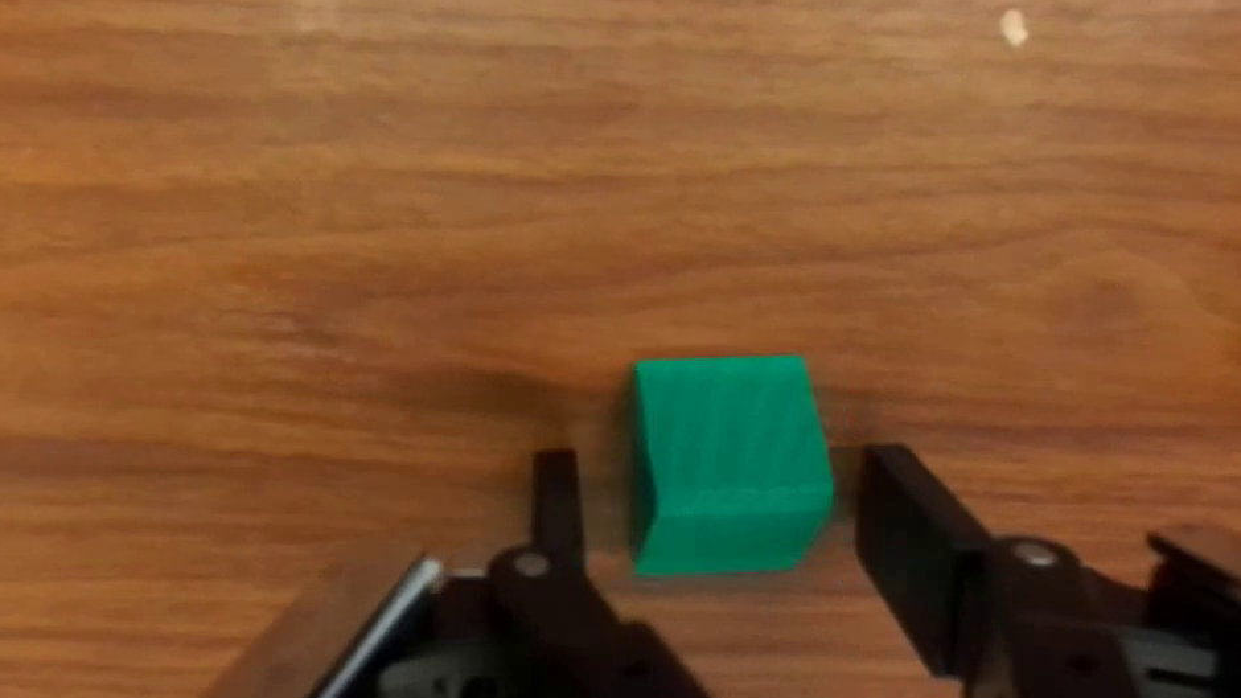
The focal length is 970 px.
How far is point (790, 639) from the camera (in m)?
0.19
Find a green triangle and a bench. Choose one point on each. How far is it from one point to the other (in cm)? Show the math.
Green triangle: at (734, 454), depth ≈ 15.9 cm
Bench: at (251, 257), depth ≈ 16.9 cm
Gap across the image ≈ 8.9 cm
Depth gap = 16.9 - 15.9 = 1.0 cm
Straight-line distance = sqrt(gap across the image^2 + depth gap^2) = sqrt(8.9^2 + 1.0^2) = 9.0 cm
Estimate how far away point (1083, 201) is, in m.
0.17
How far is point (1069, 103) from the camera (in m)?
0.17
